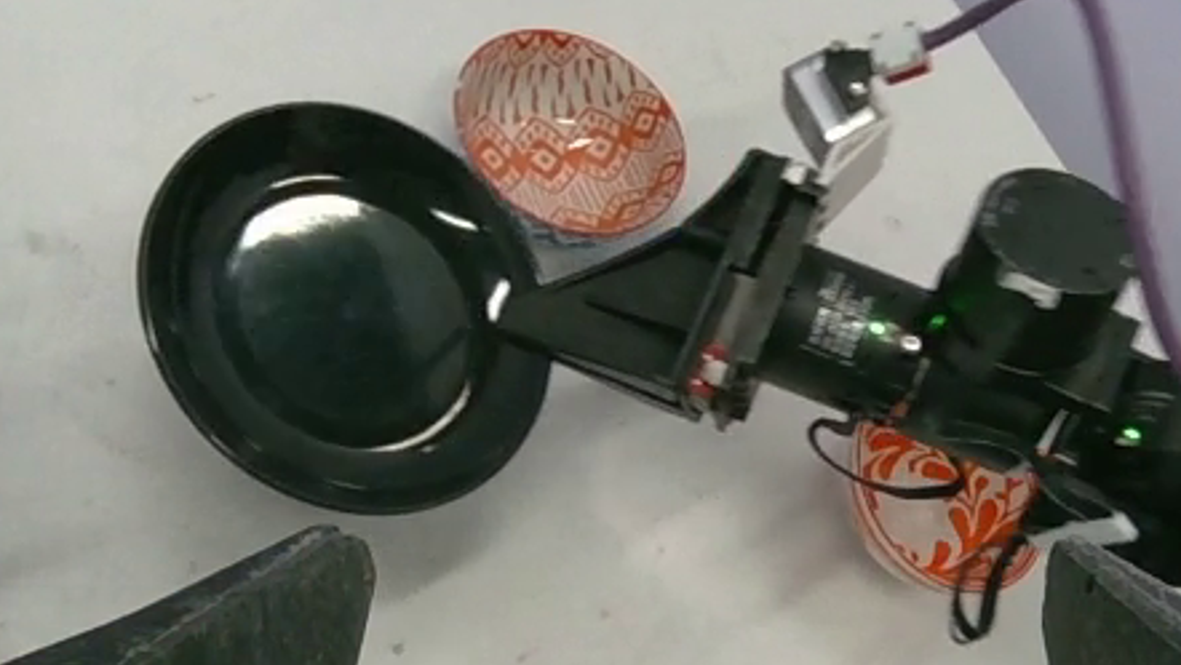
Pushing the black plate located at (332, 252) from its right side in the image, would it travel toward the middle or the edge of the photo? Answer: The edge.
If the image were mistakenly rotated 180 degrees, which side of centre would the black plate located at (332, 252) land on, left or right? Answer: Right.
